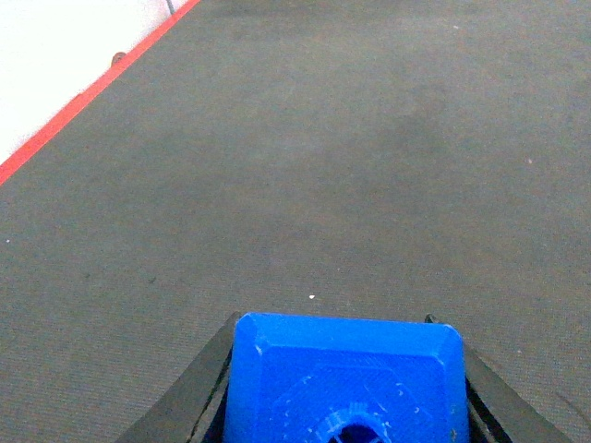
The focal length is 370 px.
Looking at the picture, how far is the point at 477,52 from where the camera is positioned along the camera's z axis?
596 millimetres

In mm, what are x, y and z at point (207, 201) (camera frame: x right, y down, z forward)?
(-106, -32, 411)

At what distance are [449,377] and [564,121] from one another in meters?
0.498

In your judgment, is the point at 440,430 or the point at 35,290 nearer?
the point at 440,430

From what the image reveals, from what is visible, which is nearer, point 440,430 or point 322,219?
point 440,430

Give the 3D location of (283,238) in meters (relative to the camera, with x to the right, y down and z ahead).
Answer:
(-0.019, 0.008, 0.359)

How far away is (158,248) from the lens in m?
0.369

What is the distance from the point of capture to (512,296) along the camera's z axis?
0.953 feet

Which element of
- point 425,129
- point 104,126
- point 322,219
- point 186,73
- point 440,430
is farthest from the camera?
point 186,73

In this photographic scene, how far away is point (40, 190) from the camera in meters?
0.465

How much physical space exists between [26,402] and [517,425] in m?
0.338

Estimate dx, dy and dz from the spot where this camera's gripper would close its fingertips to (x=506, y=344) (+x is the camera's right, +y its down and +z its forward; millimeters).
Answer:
(137, 60, 165)

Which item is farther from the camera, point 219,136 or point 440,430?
point 219,136

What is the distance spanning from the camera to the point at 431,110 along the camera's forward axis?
0.491m

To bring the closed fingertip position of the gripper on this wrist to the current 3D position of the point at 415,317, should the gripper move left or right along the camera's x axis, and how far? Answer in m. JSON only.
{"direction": "right", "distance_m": 0.078}

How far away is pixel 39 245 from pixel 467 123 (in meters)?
0.514

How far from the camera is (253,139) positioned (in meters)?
0.487

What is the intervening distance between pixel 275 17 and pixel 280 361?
2.969ft

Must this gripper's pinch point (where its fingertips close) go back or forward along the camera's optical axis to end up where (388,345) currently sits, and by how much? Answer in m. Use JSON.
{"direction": "back", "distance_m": 0.031}

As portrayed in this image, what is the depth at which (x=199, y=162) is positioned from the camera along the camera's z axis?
0.465m

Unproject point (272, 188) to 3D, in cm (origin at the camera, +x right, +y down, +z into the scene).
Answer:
(-3.4, -4.6, 41.3)

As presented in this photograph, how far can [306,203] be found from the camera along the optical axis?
15.34 inches

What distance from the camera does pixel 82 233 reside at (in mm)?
400

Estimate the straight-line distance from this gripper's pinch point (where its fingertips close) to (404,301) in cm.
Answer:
21.4

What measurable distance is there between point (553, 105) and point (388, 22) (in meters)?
0.392

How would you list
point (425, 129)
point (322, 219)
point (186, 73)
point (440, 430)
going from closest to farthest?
point (440, 430), point (322, 219), point (425, 129), point (186, 73)

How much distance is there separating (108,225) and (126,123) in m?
0.231
